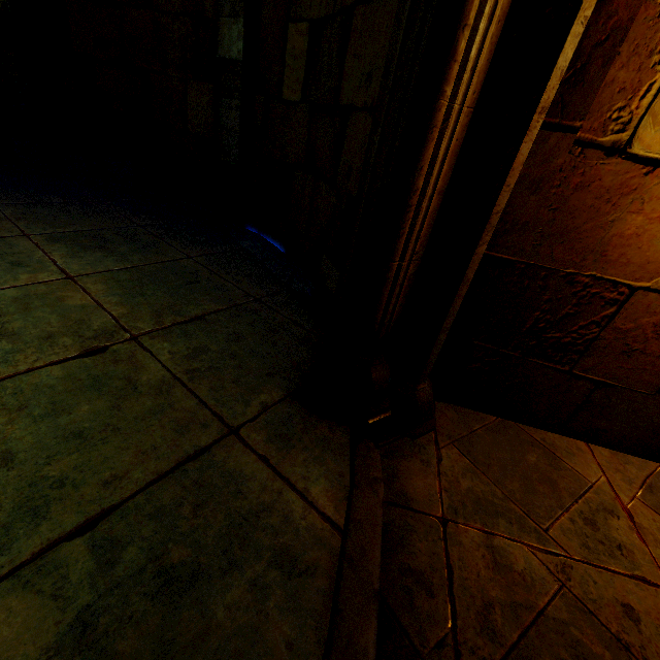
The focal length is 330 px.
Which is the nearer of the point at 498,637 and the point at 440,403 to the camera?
the point at 498,637

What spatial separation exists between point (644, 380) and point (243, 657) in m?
2.61

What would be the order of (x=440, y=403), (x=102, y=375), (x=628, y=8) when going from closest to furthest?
(x=628, y=8) < (x=102, y=375) < (x=440, y=403)

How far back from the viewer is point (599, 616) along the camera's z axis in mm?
1464

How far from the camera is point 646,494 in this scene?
2105 mm

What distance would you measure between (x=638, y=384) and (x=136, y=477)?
2.96 meters

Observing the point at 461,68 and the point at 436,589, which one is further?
the point at 436,589

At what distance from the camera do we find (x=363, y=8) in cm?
239

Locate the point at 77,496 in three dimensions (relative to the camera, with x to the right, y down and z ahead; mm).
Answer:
(-1081, 714, 1415)

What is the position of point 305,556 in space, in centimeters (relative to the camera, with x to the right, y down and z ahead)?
(-10, 95, 139)

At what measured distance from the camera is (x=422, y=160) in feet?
4.63

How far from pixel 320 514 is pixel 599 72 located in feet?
7.74

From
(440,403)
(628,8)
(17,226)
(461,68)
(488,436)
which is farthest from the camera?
(17,226)

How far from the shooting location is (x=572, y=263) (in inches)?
73.0

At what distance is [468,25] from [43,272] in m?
3.45

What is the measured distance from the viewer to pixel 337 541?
57.4 inches

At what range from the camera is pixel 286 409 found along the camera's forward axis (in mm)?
2051

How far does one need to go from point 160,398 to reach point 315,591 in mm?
1299

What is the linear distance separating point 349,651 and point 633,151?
243 cm

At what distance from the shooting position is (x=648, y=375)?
6.82 feet

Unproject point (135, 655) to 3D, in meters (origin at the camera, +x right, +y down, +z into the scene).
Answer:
(-0.62, 1.04, 1.06)

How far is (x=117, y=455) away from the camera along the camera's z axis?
160 centimetres

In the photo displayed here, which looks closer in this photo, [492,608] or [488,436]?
[492,608]
